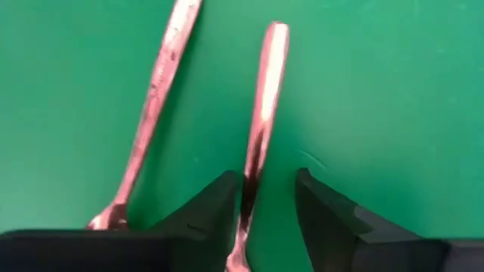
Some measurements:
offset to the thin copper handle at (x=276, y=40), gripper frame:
Right 2 mm; up 58 mm; back 0 mm
